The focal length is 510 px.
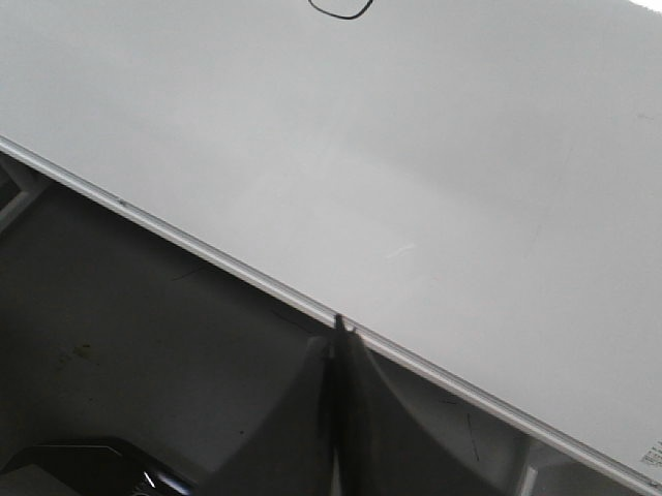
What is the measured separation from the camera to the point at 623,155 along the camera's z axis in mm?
322

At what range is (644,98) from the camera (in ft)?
1.003

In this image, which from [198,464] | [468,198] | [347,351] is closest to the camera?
[347,351]

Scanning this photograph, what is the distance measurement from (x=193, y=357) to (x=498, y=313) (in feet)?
2.875

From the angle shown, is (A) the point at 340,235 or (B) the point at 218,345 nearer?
(A) the point at 340,235

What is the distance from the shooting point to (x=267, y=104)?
40.3 cm

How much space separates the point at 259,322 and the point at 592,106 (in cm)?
95.3

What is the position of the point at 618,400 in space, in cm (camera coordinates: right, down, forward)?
(21.9, 12.4, 38.8)

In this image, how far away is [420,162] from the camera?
14.69 inches

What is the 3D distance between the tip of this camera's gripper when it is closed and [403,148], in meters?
0.280

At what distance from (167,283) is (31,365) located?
32.1 cm

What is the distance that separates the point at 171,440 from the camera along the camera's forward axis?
104.8cm

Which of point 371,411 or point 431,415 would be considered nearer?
point 371,411

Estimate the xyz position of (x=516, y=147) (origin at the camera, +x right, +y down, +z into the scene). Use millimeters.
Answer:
(127, -60, 344)

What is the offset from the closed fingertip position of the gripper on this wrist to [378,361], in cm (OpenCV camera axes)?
(4.3, 8.3, 35.0)

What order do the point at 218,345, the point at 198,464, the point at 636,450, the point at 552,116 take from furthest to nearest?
the point at 218,345 > the point at 198,464 > the point at 636,450 > the point at 552,116

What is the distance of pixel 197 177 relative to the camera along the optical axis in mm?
458

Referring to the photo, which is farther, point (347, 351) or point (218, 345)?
point (218, 345)

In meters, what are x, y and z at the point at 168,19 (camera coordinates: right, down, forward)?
(-0.126, -0.172, 0.406)

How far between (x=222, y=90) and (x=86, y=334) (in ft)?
3.030

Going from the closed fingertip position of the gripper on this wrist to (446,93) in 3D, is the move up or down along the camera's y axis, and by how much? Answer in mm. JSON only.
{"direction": "up", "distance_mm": 129}

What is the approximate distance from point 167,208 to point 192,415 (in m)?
0.725

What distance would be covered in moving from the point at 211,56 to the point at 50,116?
0.200 meters

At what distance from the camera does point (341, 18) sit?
0.354 metres

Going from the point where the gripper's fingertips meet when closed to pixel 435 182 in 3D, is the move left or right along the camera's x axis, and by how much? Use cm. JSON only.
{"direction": "right", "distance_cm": 7.7}

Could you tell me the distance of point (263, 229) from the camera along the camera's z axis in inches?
17.81

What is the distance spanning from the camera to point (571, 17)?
304mm
